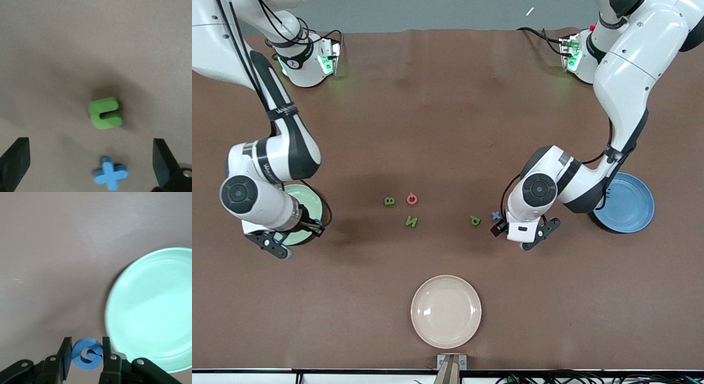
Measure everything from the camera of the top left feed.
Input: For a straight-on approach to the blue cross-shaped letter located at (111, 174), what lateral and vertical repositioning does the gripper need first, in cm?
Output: 2 to the right, then 3 down
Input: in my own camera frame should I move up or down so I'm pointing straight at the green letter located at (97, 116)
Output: up
